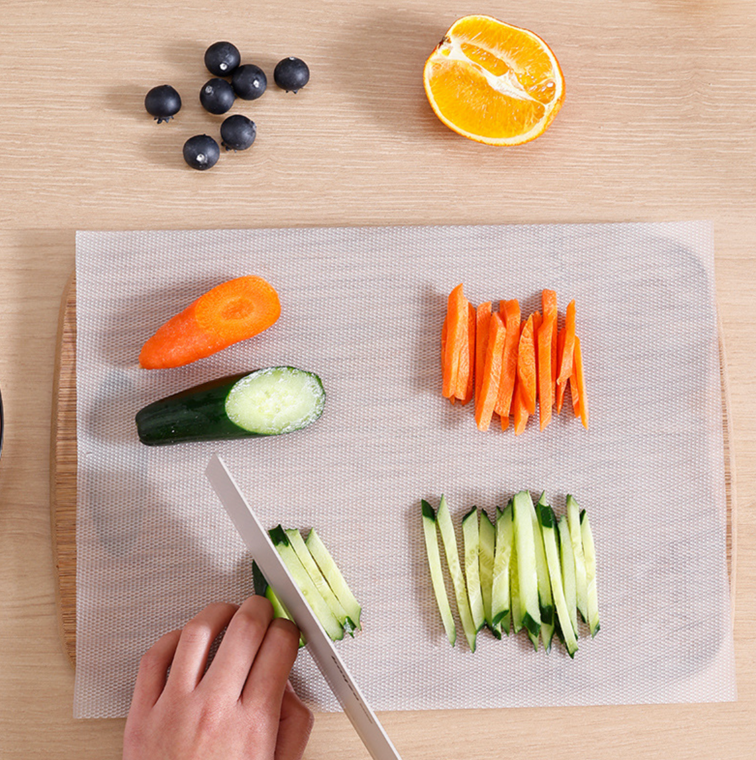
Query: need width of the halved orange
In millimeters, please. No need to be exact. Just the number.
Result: 71
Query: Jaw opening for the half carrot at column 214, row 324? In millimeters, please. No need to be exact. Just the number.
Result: 29
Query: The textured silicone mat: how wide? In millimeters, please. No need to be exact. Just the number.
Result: 336
